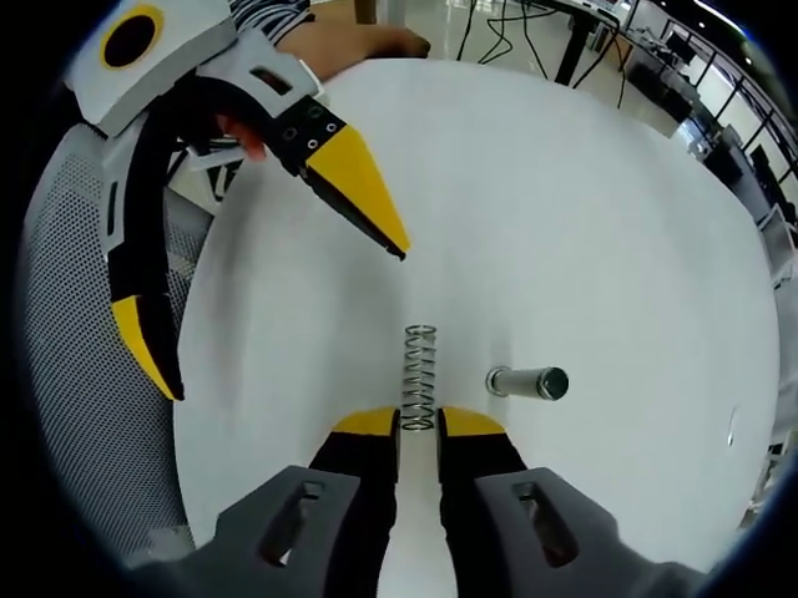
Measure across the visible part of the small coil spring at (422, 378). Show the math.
Actual size ~ 1.6 cm
Edges: (403, 378), (434, 378)
Size in the image = 434 - 403 = 31 px
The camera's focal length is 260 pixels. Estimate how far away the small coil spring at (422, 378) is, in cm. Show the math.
Distance from the camera = focal length * actual size / size in the image = 260 * 1.6 / 31 = 13.4 cm
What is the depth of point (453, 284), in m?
0.146
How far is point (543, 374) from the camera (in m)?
0.075
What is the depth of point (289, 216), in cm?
16.5
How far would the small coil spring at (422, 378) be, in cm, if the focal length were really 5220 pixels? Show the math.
Distance from the camera = focal length * actual size / size in the image = 5220 * 1.6 / 31 = 269.4 cm
